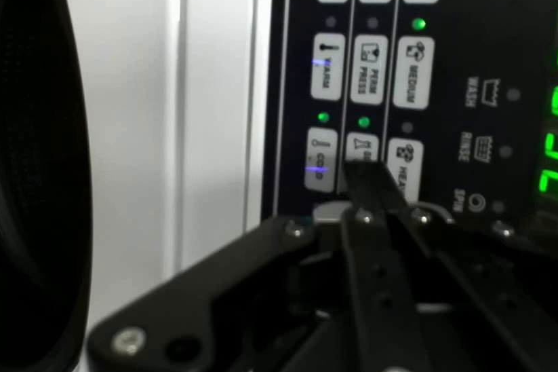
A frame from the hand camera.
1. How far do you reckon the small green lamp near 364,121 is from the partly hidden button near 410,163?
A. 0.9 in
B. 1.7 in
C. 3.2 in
A.
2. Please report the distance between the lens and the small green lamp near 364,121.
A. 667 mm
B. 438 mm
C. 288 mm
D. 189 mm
D.
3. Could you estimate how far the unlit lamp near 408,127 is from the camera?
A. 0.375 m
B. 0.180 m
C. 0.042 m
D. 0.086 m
B.
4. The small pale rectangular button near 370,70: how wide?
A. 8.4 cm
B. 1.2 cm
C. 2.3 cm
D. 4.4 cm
B.
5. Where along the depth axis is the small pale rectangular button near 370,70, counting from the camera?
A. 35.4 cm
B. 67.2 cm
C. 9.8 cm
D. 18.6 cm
D.
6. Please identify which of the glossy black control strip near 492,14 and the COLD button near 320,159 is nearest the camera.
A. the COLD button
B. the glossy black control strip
B.
